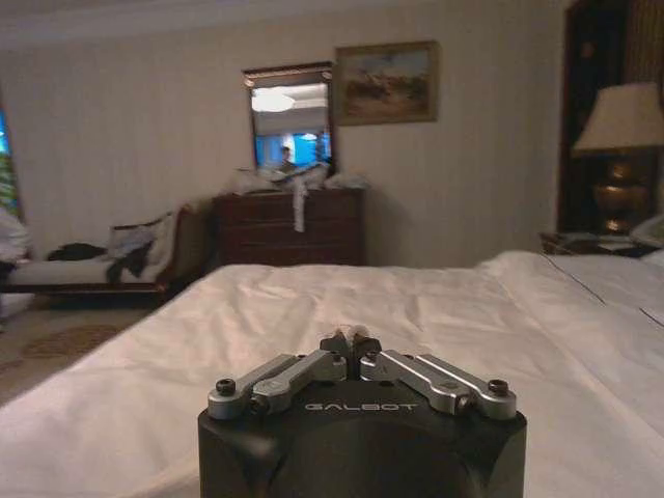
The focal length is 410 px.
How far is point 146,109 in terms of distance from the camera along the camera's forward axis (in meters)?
3.626

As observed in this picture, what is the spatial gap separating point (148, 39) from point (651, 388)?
4.094 meters

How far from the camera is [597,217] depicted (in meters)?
3.080

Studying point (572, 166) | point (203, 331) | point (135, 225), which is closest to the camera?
point (203, 331)

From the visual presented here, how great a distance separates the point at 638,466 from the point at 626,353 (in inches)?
9.95

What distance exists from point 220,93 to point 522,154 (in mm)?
2610

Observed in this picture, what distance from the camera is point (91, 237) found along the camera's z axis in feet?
12.872

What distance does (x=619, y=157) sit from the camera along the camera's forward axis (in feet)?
6.728

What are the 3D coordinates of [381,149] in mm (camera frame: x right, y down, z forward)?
(466, -867, 3460)

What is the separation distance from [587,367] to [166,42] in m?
3.902

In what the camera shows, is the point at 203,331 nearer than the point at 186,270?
Yes

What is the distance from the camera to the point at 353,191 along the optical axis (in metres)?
3.045

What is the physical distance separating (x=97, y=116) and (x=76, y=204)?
2.841 feet

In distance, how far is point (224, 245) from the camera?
3.250 metres

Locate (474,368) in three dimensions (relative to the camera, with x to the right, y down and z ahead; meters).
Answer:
(0.271, 0.215, 0.742)

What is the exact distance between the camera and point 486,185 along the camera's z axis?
3.416m

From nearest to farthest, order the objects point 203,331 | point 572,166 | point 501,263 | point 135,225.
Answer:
point 203,331, point 501,263, point 572,166, point 135,225

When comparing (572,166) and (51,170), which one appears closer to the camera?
(572,166)

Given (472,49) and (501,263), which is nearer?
(501,263)

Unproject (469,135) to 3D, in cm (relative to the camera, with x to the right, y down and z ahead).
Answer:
(118.4, -96.5, 335.5)

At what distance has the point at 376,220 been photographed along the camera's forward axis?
3578 millimetres

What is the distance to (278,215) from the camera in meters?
3.145

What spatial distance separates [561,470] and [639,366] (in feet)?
0.921
